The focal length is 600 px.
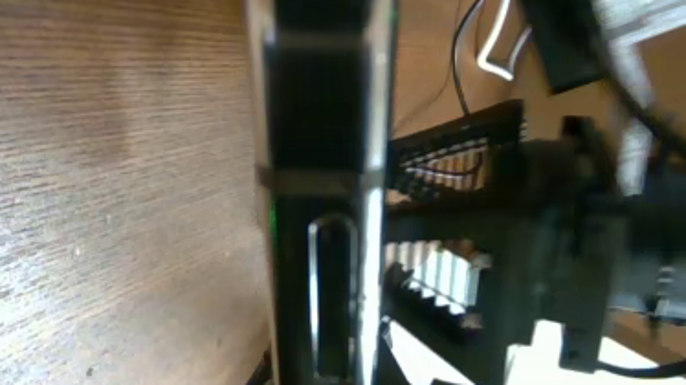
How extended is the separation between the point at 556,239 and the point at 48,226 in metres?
0.151

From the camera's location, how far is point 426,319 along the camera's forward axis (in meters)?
0.204

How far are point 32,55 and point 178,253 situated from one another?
0.379ft

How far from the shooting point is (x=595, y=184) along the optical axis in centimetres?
19.0

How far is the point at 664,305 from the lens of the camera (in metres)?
0.209

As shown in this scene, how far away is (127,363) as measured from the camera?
0.242m

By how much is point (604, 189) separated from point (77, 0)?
16.2 centimetres

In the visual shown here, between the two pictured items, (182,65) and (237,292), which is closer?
(182,65)

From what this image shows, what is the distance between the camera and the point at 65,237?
0.180 m

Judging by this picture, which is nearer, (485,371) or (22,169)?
(22,169)

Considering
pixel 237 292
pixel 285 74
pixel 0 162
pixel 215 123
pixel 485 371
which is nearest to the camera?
pixel 285 74

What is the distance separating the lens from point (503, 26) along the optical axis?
625 mm

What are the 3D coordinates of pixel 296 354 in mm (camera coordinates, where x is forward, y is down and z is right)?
(61, 16, -5)

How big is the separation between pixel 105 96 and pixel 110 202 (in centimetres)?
3.8

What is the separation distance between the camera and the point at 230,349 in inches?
13.02

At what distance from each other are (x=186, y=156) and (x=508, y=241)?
0.117m

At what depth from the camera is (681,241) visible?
0.201 metres

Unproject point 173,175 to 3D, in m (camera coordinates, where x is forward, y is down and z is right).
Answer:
(0.216, -0.007, -0.062)

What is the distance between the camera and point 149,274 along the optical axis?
9.01 inches

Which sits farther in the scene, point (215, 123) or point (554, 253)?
point (215, 123)

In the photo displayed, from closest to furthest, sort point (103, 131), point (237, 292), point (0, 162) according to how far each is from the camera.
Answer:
1. point (0, 162)
2. point (103, 131)
3. point (237, 292)

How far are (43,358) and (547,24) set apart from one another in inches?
7.82

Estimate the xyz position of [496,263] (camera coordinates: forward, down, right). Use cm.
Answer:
(18.5, 2.1, 4.7)
